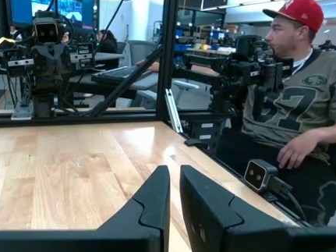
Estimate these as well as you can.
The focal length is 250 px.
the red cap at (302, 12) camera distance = 87cm.
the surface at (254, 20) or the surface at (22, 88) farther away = The surface at (254, 20).
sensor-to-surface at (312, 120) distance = 91cm.
